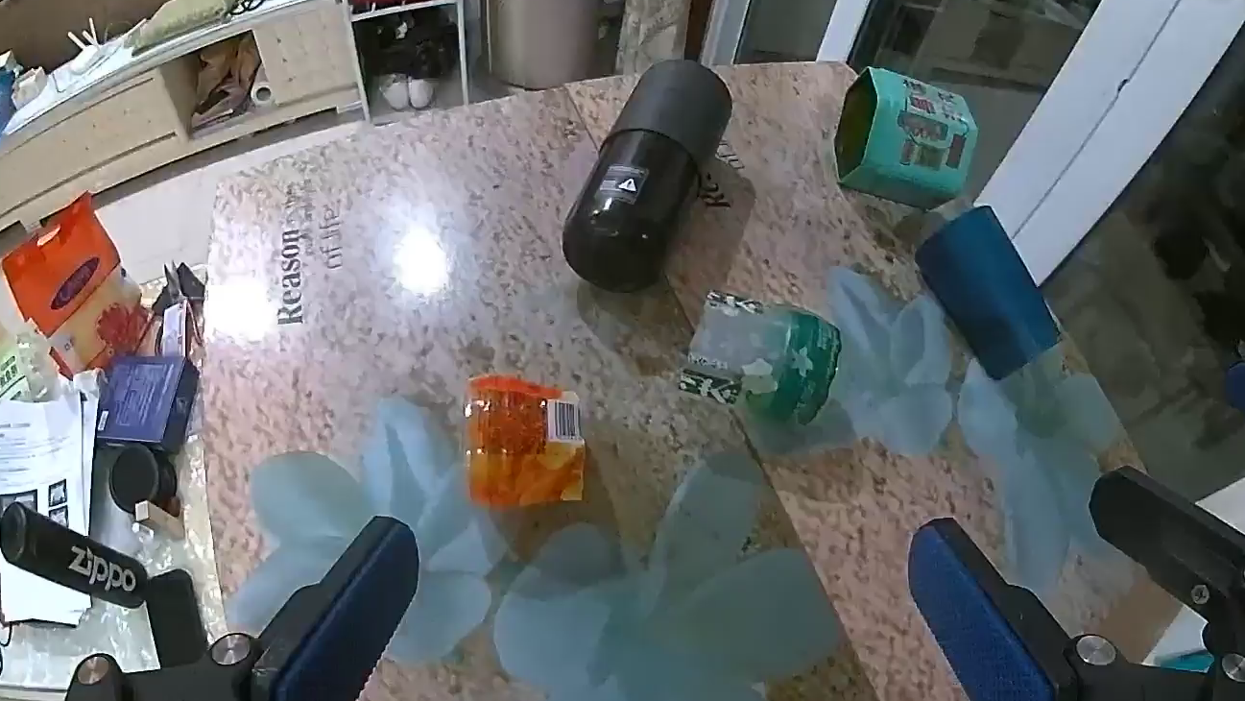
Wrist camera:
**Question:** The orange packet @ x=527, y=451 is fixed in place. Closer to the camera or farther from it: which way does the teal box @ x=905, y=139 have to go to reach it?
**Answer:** Closer

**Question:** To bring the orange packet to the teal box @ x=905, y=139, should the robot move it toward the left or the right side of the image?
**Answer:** Right

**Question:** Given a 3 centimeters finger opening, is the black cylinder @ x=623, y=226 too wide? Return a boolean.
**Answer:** True

